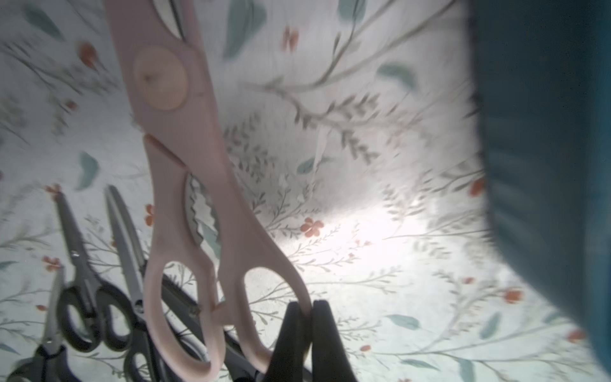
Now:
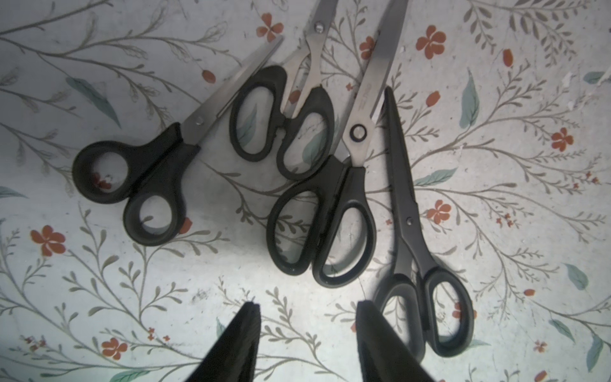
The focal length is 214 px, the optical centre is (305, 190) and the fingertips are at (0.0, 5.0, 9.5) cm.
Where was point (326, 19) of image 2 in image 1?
[75, 244]
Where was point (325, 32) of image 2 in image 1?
[79, 253]
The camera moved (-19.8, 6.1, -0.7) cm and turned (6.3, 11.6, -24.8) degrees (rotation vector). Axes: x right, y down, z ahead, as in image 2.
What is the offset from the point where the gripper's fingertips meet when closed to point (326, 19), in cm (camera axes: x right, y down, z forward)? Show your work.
In image 1: (75, 244)
Lens distortion: small
Without the rotation = (75, 244) rotated by (-6.3, -11.6, 24.8) degrees = (-57, 142)
Shift in x = -57 - 326 = -383 px
Pixels from centre = -57 - 305 = -362 px
Depth = (focal length × move right - pixels from centre × move ahead) / shift = (214 × (-19.8) - (-362) × (-0.7)) / (-383) = (-4237.2 - 253.4) / (-383) = -4490.6 / (-383) = 11.7 cm
Right of the camera ≈ 1.2 cm
Down from the camera ≈ -8.8 cm
Offset = (right, down, depth) - fingertips = (1.2, -8.8, 11.7) - (0.0, 5.0, 9.5) = (1.2, -13.8, 2.2) cm
Would closing now pinch that exact spot? no
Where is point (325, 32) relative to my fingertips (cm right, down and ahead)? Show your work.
In image 1: (79, 253)
Lens distortion: small
Without the rotation = (79, 253) rotated by (-6.3, -11.6, 24.8) degrees = (-59, 155)
Shift in x = -59 - 325 = -384 px
Pixels from centre = -59 - 305 = -364 px
Depth = (focal length × move right - pixels from centre × move ahead) / shift = (214 × (-19.8) - (-364) × (-0.7)) / (-384) = (-4237.2 - 254.8) / (-384) = -4492 / (-384) = 11.7 cm
Right of the camera ≈ 1.1 cm
Down from the camera ≈ -8.1 cm
Offset = (right, down, depth) - fingertips = (1.1, -8.1, 11.7) - (0.0, 5.0, 9.5) = (1.1, -13.1, 2.2) cm
Would closing now pinch that exact spot? no
